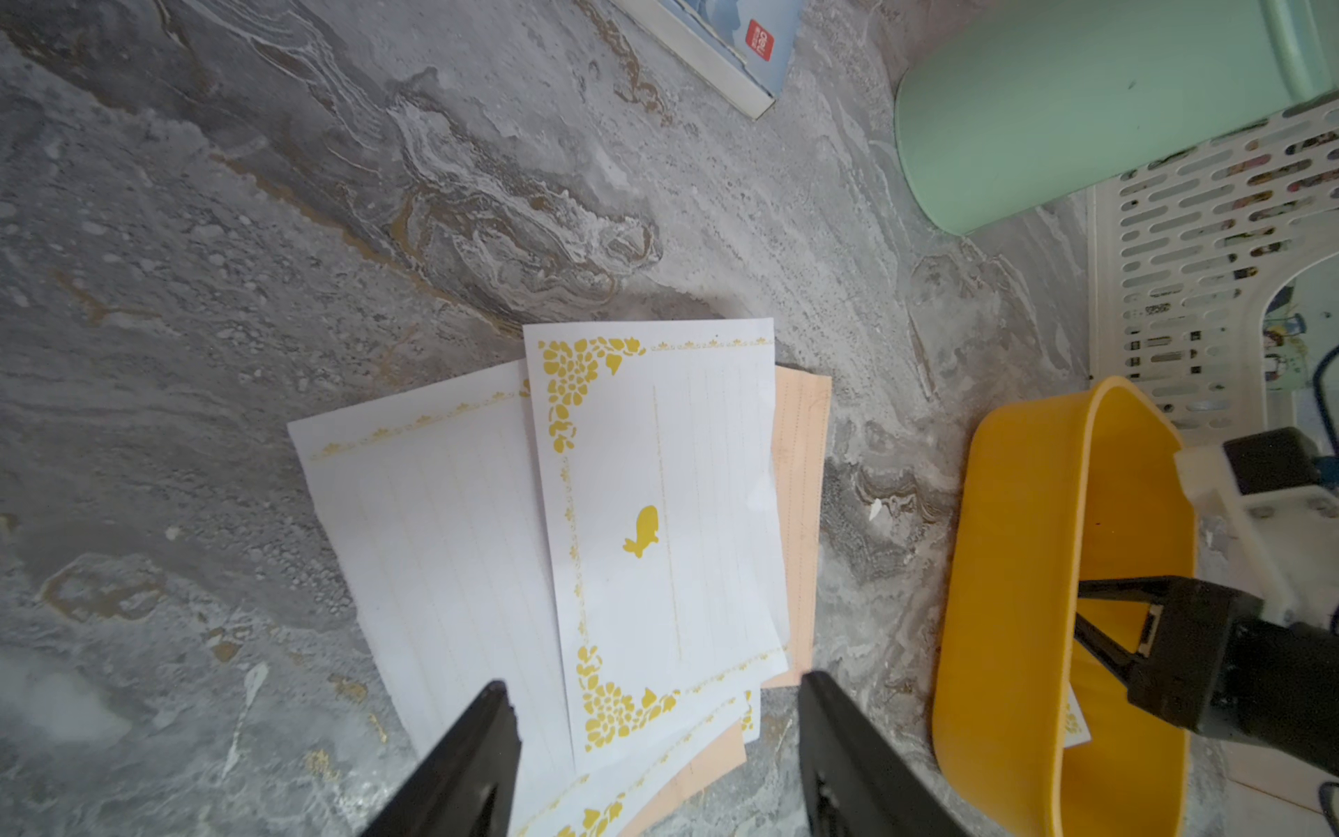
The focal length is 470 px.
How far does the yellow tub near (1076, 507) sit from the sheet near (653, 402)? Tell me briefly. About 8.2 inches.
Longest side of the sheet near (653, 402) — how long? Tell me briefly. around 5.8 inches
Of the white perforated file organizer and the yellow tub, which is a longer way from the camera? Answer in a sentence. The white perforated file organizer is farther.
